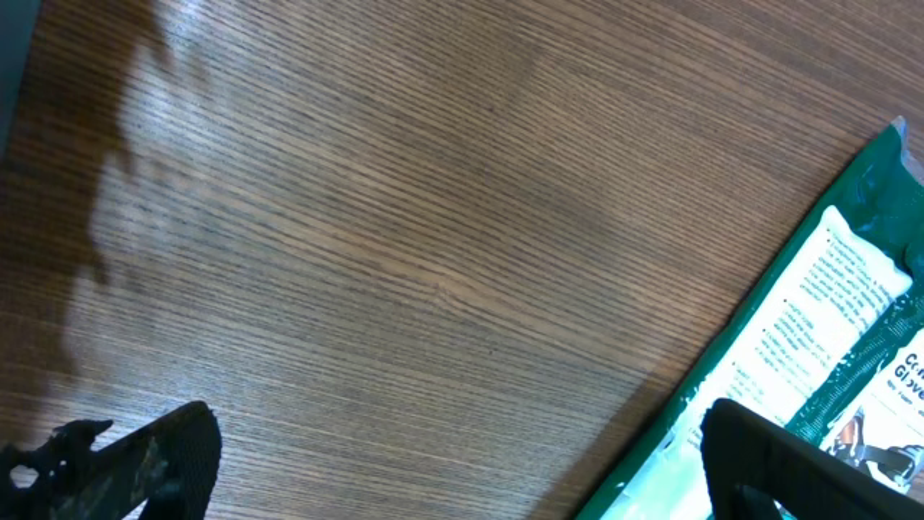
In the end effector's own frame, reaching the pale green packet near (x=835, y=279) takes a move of 15.9 cm right, 2.2 cm down and 10.4 cm forward.
